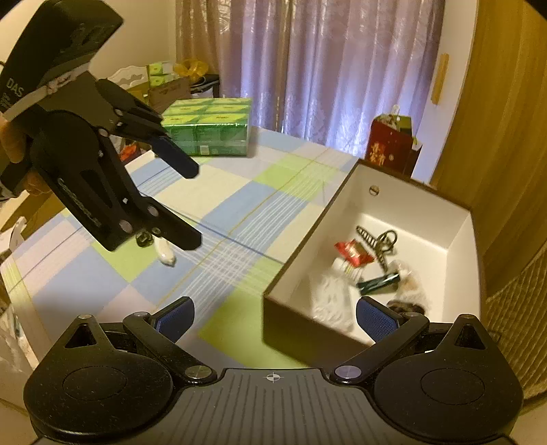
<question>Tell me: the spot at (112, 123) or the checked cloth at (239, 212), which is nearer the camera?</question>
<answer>spot at (112, 123)</answer>
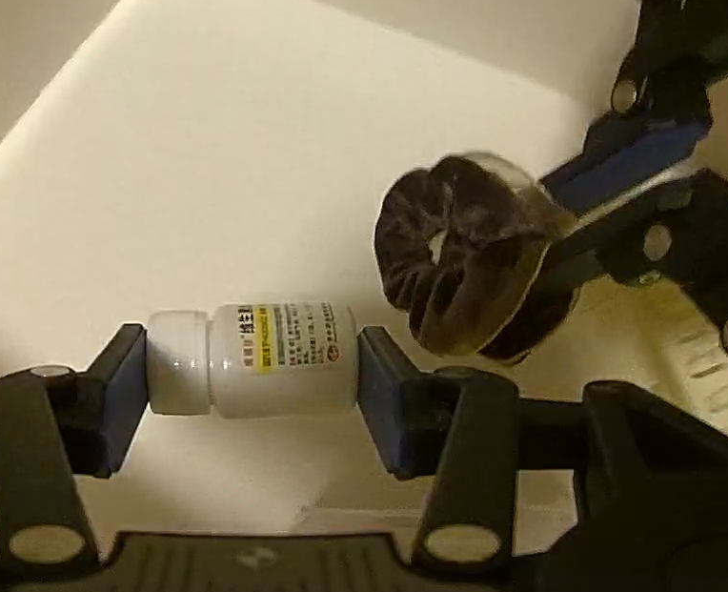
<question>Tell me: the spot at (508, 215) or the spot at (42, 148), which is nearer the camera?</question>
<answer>spot at (508, 215)</answer>
